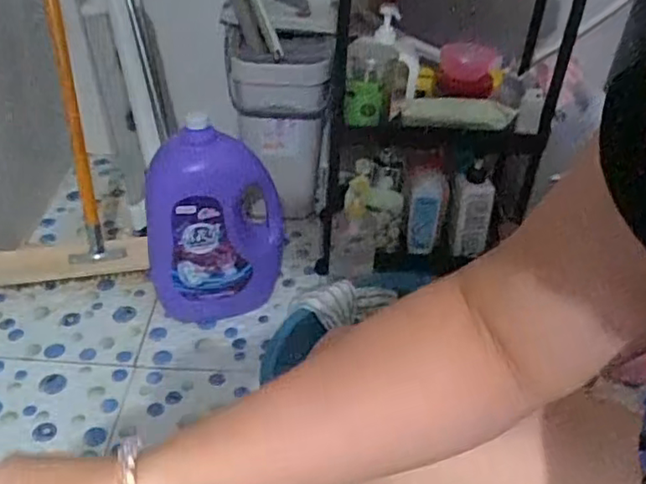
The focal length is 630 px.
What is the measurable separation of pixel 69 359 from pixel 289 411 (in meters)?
0.819

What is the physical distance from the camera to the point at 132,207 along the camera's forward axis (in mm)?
1256

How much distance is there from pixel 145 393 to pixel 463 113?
688 millimetres

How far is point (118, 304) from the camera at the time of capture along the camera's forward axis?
1107 millimetres

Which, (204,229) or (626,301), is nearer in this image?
(626,301)

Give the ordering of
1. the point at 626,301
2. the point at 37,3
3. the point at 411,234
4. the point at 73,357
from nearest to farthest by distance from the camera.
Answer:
the point at 626,301, the point at 37,3, the point at 73,357, the point at 411,234

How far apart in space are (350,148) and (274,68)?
0.796 feet

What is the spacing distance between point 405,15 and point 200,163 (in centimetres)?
43.3

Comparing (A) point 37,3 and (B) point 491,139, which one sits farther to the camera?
(B) point 491,139

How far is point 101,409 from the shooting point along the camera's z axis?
94.9cm

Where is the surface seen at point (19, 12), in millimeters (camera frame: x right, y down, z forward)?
(-441, -334, 913)

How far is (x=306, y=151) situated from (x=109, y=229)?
426 mm

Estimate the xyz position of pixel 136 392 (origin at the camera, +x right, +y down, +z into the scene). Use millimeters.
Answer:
(-293, 236, 988)

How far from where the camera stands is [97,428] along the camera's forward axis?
0.932 metres

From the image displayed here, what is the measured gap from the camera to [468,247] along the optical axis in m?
1.176

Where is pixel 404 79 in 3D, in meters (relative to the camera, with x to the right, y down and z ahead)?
(0.136, -0.272, 1.061)

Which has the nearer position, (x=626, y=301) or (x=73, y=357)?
(x=626, y=301)

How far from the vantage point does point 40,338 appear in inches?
41.31

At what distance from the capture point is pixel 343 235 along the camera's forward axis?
106.4 centimetres

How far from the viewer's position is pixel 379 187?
1.120 metres

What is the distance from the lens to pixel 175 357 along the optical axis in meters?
1.042

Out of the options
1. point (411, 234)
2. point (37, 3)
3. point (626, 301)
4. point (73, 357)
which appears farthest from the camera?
point (411, 234)

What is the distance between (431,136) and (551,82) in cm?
20.3
